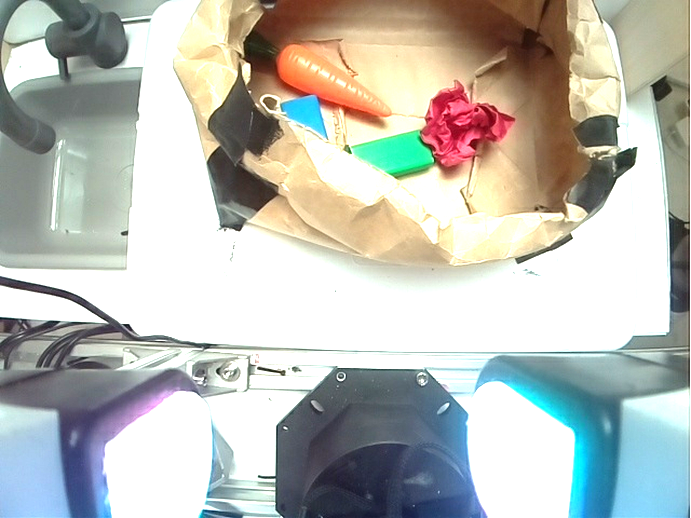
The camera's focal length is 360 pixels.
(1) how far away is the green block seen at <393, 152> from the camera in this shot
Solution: About 27.5 cm
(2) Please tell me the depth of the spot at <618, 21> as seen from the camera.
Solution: About 26.7 cm
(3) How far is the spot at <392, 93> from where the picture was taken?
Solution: About 28.9 cm
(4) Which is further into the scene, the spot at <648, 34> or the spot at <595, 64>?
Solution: The spot at <648, 34>
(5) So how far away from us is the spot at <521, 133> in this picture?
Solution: About 28.3 cm
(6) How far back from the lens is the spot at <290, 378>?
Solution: About 27.3 cm
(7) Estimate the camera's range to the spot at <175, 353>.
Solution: About 27.8 cm
